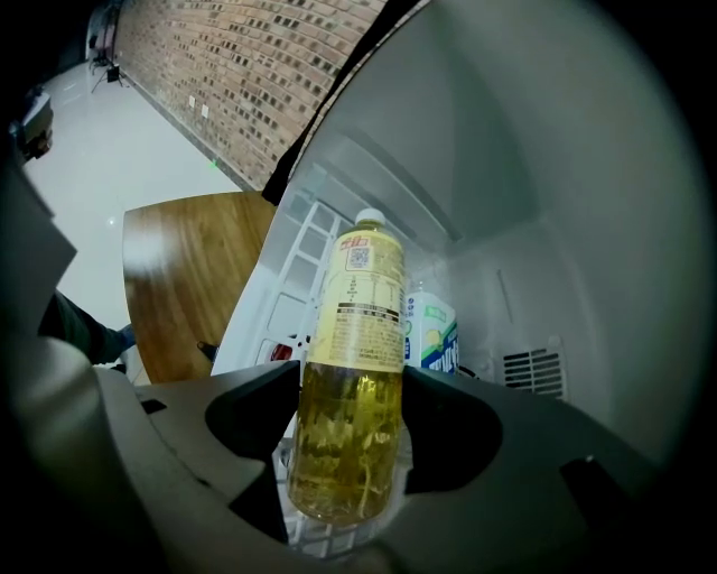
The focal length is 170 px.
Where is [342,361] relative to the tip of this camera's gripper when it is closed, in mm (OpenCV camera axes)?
(0, -14, -28)

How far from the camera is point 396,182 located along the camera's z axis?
0.488ft

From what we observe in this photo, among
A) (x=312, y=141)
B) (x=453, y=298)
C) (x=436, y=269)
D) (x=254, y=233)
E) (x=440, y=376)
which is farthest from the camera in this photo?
(x=254, y=233)

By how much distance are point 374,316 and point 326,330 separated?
0.03 m

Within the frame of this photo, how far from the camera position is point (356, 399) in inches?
2.76

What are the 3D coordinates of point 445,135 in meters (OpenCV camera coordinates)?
(0.071, -0.117, 0.100)

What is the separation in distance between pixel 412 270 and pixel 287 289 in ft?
0.58

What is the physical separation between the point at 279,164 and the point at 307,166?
0.113ft

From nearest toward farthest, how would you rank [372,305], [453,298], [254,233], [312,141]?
[372,305]
[312,141]
[453,298]
[254,233]

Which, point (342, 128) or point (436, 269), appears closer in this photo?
point (342, 128)

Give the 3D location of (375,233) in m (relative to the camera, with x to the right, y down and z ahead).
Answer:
(0.013, -0.032, 0.108)

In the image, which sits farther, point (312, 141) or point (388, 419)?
point (312, 141)

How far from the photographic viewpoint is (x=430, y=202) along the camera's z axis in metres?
0.16

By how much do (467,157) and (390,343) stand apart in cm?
16.3

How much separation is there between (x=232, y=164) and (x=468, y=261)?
167.9 cm

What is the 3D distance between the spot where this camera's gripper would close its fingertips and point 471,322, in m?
0.14

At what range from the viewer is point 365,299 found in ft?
0.30

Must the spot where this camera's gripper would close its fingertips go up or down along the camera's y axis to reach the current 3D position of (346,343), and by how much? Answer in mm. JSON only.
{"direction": "up", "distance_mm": 22}

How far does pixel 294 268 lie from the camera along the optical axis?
31.2 centimetres

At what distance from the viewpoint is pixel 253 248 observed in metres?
0.37

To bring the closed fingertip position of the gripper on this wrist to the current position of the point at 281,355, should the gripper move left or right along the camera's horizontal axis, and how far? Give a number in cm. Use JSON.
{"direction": "left", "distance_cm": 8.1}

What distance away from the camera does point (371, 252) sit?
0.336 ft

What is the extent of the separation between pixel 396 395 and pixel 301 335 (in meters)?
0.07

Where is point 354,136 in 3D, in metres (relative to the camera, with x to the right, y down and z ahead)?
(-0.001, -0.122, 0.115)

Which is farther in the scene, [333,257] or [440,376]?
[333,257]

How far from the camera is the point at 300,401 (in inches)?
3.18

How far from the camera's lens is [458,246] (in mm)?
196
